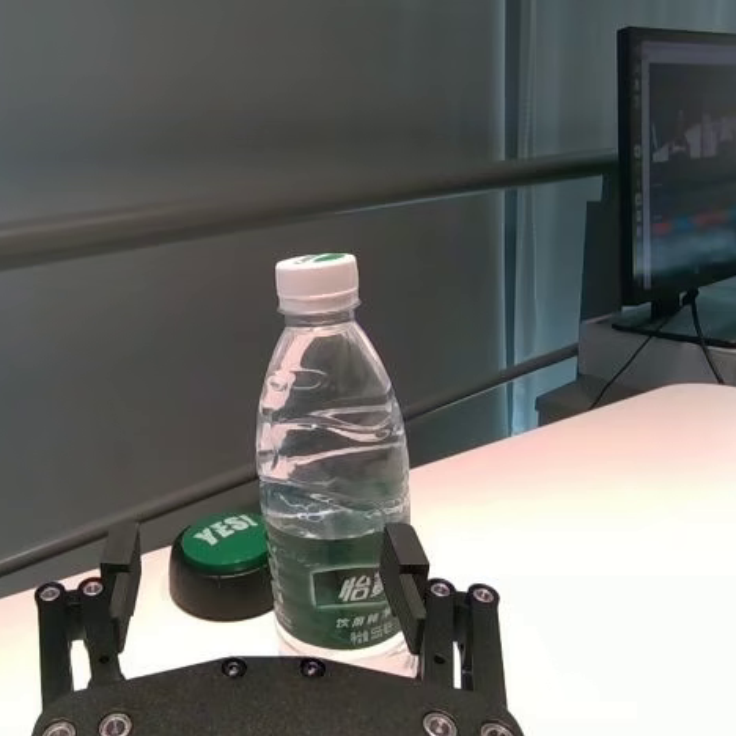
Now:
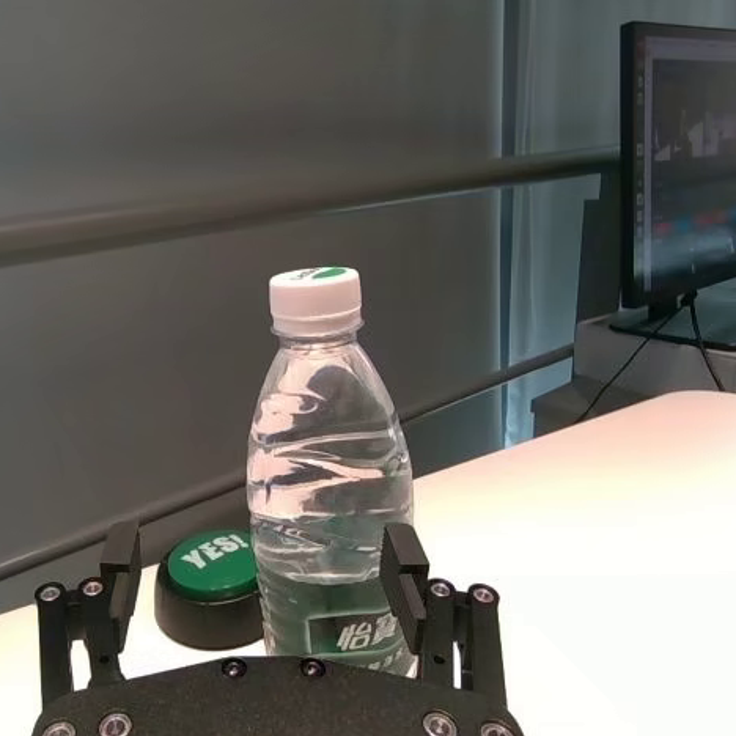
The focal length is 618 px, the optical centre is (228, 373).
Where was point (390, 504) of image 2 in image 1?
[389, 473]
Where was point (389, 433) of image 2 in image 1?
[386, 407]
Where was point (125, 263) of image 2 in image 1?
[136, 265]
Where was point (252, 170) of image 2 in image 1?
[259, 175]
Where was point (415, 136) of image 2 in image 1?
[419, 140]
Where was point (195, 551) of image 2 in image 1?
[207, 529]
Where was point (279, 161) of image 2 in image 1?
[285, 165]
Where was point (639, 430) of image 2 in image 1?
[636, 420]
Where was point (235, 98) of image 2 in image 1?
[242, 105]
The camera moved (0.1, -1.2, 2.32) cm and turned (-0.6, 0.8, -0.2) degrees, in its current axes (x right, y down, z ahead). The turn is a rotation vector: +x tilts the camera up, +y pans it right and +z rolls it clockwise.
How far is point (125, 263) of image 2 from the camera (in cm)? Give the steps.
In image 1: (136, 265)
Lens distortion: small
Without the rotation = (136, 265) rotated by (0.6, -0.8, 0.2) degrees = (127, 258)
Disparity in y = 258 − 263 = -5 px, too small to triangulate
Estimated depth ≈ 87.0 cm
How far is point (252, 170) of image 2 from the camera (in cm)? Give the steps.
In image 1: (259, 175)
Lens distortion: small
Without the rotation = (259, 175) rotated by (0.6, -0.8, 0.2) degrees = (251, 168)
Disparity in y = 168 − 170 = -2 px, too small to triangulate
Estimated depth ≈ 94.3 cm
